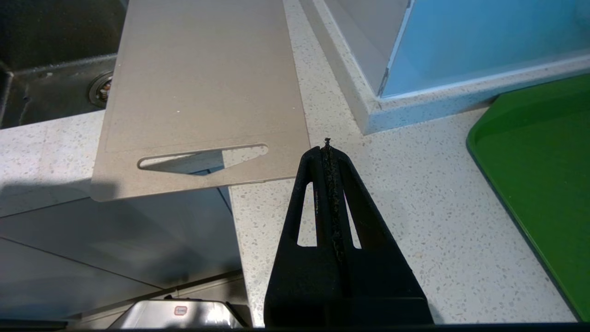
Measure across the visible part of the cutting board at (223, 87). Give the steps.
Physical size ≈ 25.6 cm
Edge pixels: (108, 102), (297, 78)
Size in the image = √((297 − 108)² + (102 − 78)²) = 191 px
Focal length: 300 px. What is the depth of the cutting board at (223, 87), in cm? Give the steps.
Depth = focal length × physical size / size in the image = 300 × 25.6 / 191 = 40.2 cm
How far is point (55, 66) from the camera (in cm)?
69.7
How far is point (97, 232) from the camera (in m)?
0.450
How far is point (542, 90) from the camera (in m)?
0.360
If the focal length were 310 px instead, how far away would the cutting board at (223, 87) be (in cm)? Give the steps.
Depth = focal length × physical size / size in the image = 310 × 25.6 / 191 = 41.5 cm
